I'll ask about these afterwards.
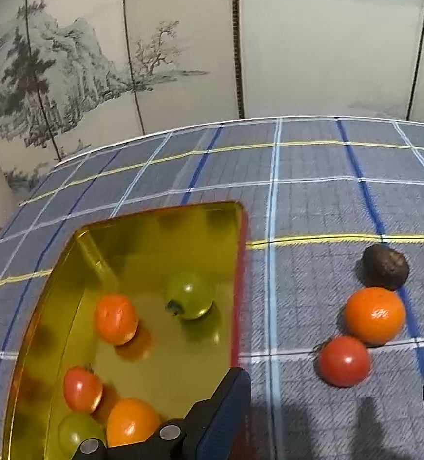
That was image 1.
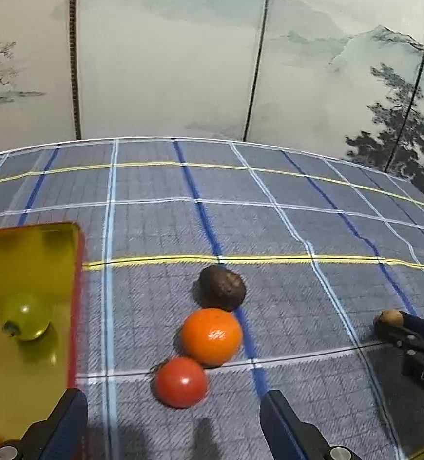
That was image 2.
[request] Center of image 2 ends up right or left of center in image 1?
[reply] right
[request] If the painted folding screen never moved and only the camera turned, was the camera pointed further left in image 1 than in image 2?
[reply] yes
